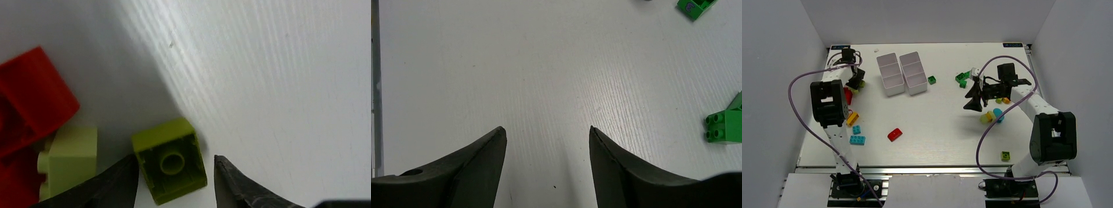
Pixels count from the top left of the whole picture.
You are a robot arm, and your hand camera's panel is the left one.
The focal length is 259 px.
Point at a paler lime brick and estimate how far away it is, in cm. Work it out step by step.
Position in the image: (71, 159)
Edges: (38, 163), (96, 163)
Apparent size = 96 - 38 = 58 px
Physical size ≈ 2.4 cm
Depth = focal length · physical size / apparent size = 259 · 2.4 / 58 = 10.7 cm
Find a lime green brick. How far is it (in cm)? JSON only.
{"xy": [170, 163], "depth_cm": 14.4}
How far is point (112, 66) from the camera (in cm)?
12.8
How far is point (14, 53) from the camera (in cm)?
11.3
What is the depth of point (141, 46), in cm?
12.8
